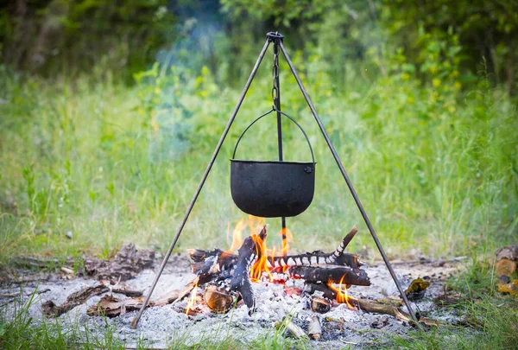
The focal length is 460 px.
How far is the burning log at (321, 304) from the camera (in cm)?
254.1
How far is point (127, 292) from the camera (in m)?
2.820
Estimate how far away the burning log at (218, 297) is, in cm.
249.8
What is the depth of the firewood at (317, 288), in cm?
268.6
